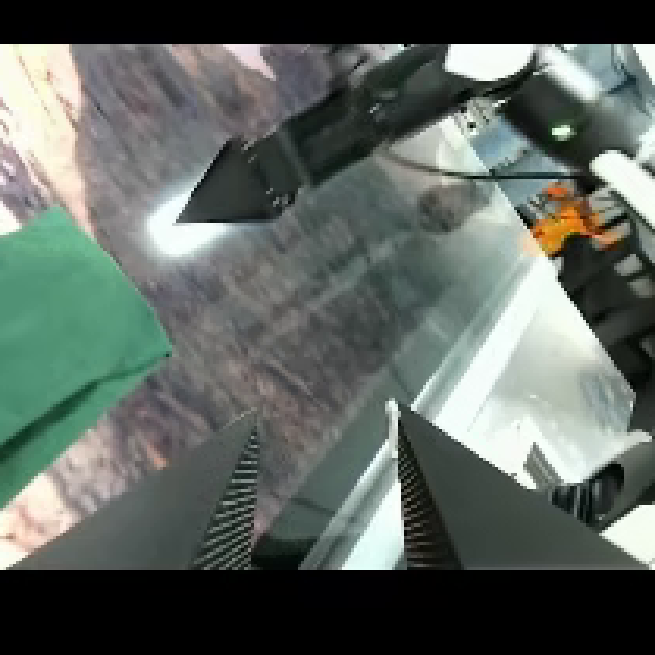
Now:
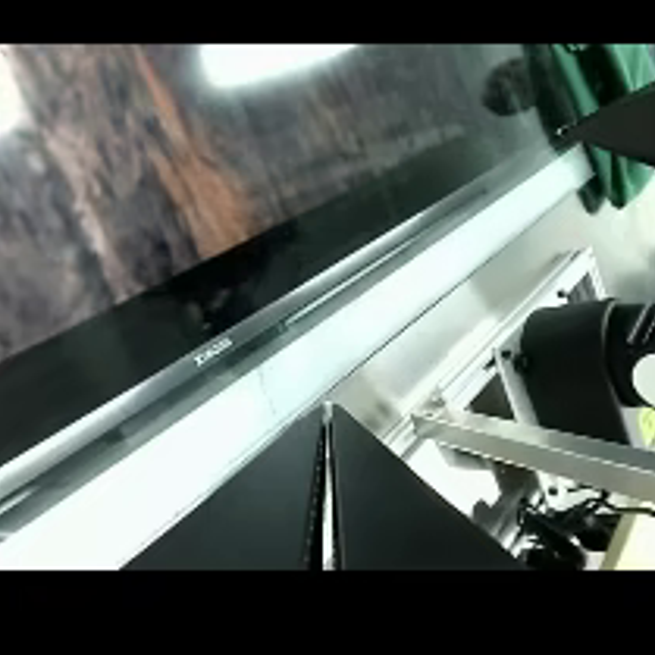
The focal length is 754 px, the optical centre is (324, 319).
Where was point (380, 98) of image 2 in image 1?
[320, 388]
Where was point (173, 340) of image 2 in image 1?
out of view
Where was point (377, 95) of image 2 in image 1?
[317, 387]
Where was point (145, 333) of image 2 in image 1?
out of view
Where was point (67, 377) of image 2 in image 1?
out of view
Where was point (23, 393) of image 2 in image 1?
out of view
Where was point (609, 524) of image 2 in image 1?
out of view
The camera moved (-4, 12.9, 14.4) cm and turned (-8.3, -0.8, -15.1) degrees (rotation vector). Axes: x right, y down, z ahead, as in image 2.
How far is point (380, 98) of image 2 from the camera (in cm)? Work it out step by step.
Same point in image 1: (320, 388)
Lens distortion: small
With the camera's turn undone = (320, 388) rotated by (8.3, 0.8, 15.1) degrees = (327, 278)
Parallax in y = 278 - 98 = 180 px
Pixels from centre = 278 - 319 = -41 px
Depth = (focal length * move down - pixels from centre * move ahead) / parallax = (754 * 12.9 - (-41) * 14.4) / 180 = (9726.6 - (-590.4)) / 180 = 10317 / 180 = 57.3 cm
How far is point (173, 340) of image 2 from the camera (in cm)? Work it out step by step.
Same point in image 1: out of view, so can't triangulate
Depth: about 40.5 cm
